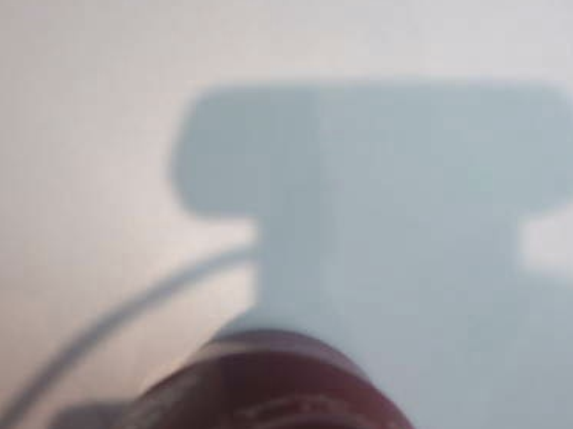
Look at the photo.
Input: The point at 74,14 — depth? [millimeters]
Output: 145 mm
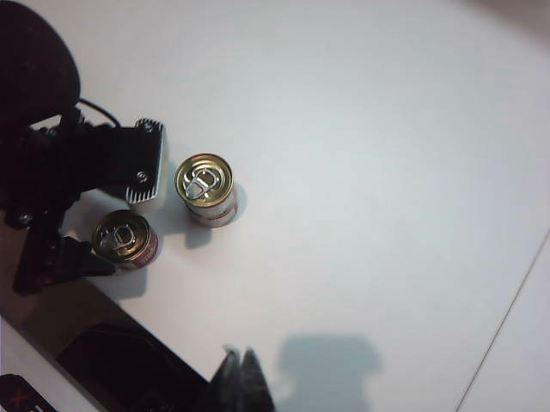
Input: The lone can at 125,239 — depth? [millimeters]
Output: 378 mm
